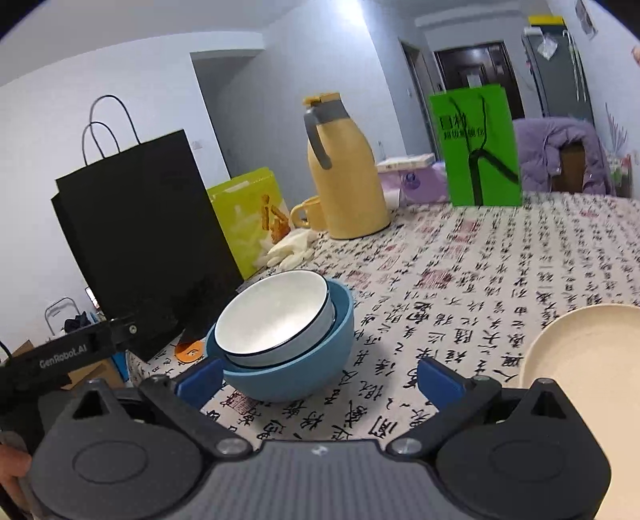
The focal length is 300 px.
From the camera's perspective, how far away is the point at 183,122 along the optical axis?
230.1 cm

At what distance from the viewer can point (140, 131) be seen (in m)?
1.999

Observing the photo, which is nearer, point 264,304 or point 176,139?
point 264,304

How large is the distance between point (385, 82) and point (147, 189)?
2.844 m

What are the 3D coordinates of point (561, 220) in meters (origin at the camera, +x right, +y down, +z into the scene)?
(0.471, -0.133, 0.426)

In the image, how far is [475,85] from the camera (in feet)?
11.167

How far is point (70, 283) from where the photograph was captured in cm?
183.0

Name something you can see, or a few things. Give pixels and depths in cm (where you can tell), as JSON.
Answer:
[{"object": "purple jacket", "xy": [560, 152]}, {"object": "blue bowl", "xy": [296, 372], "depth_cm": 22.1}, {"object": "yellow thermos jug", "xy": [346, 176], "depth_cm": 57.2}, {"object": "green bag", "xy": [478, 152], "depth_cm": 54.1}, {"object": "black paper bag", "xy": [144, 240], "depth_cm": 42.3}, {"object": "purple pack", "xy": [416, 180], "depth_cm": 69.6}]

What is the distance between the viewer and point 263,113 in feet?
11.046

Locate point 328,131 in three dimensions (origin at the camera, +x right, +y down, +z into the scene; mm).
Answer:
(16, -318, 539)

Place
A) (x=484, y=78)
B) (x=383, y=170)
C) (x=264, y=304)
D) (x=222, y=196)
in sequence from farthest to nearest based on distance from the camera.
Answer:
1. (x=484, y=78)
2. (x=383, y=170)
3. (x=222, y=196)
4. (x=264, y=304)

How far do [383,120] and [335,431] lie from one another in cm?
307.0

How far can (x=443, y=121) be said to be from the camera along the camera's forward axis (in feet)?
1.816

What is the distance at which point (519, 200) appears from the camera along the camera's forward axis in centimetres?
53.3

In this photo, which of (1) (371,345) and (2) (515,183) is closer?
(1) (371,345)

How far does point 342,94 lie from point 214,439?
132.75 inches

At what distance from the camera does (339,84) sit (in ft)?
8.591

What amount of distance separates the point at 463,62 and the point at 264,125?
335.0 centimetres
